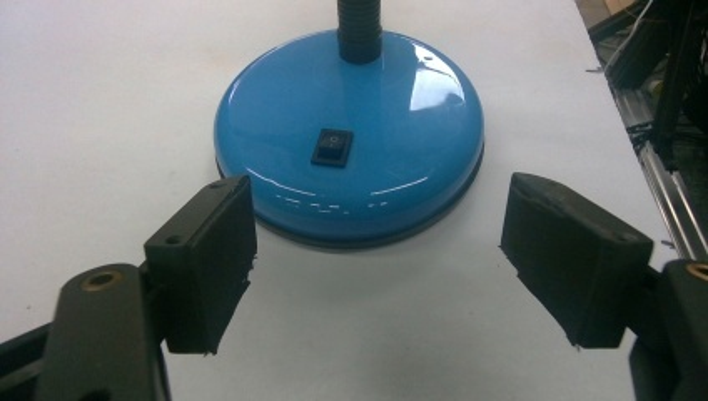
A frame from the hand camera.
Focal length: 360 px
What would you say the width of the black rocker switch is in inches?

0.6

